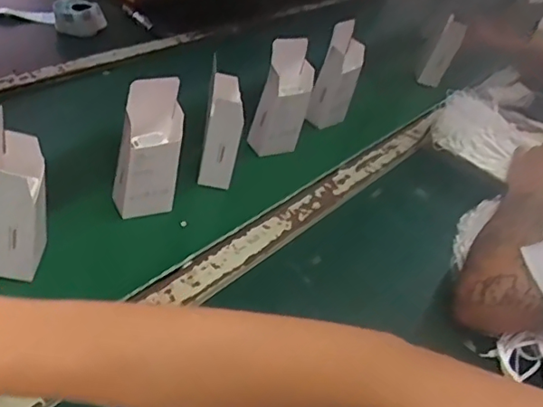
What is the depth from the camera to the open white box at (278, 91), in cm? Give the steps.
Opposite edges: (300, 37), (268, 156)
Physical size across the line of sight ≈ 17.4 cm
Size in the image = √((300 − 268)² + (156 − 37)²) = 123 px
Focal length ≈ 560 px
Depth = focal length × physical size / size in the image = 560 × 17.4 / 123 = 79.2 cm
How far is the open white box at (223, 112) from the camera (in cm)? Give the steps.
Opposite edges: (216, 53), (199, 185)
Physical size across the line of sight ≈ 17.0 cm
Size in the image = √((216 − 199)² + (185 − 53)²) = 133 px
Depth = focal length × physical size / size in the image = 560 × 17.0 / 133 = 71.6 cm
